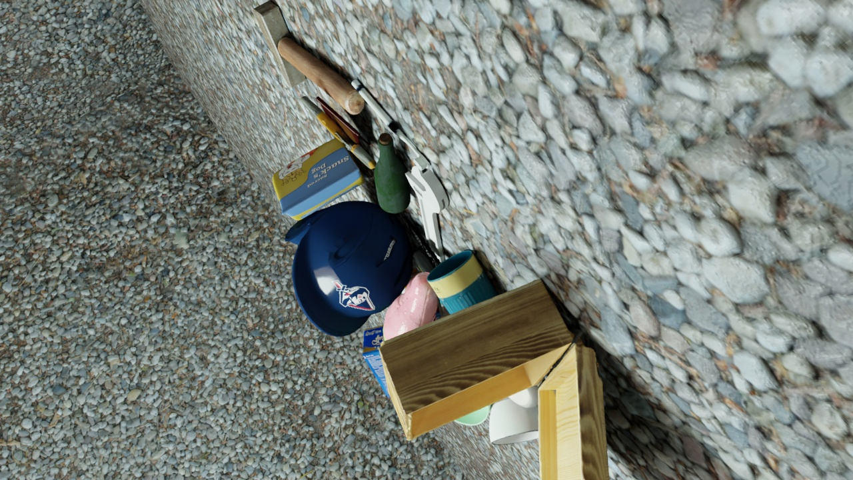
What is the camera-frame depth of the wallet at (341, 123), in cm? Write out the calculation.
Edge pixels: (316, 97), (363, 143)
Real size parallel to the image plane ≈ 11.0 cm
Apparent size = sqrt((363 - 316)^2 + (143 - 97)^2) = 66 px
Focal length ≈ 610 px
Depth = focal length * real size / apparent size = 610 * 11.0 / 66 = 101.7 cm
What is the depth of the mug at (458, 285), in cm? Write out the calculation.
Edge pixels: (446, 259), (473, 305)
Real size parallel to the image plane ≈ 8.4 cm
Apparent size = sqrt((473 - 446)^2 + (305 - 259)^2) = 53 px
Depth = focal length * real size / apparent size = 610 * 8.4 / 53 = 96.7 cm
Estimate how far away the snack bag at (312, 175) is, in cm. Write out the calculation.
Edge pixels: (278, 200), (353, 158)
Real size parallel to the image plane ≈ 16.1 cm
Apparent size = sqrt((353 - 278)^2 + (200 - 158)^2) = 86 px
Depth = focal length * real size / apparent size = 610 * 16.1 / 86 = 114.2 cm
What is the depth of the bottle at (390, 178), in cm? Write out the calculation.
Edge pixels: (383, 132), (397, 213)
Real size parallel to the image plane ≈ 12.9 cm
Apparent size = sqrt((397 - 383)^2 + (213 - 132)^2) = 82 px
Depth = focal length * real size / apparent size = 610 * 12.9 / 82 = 96.0 cm
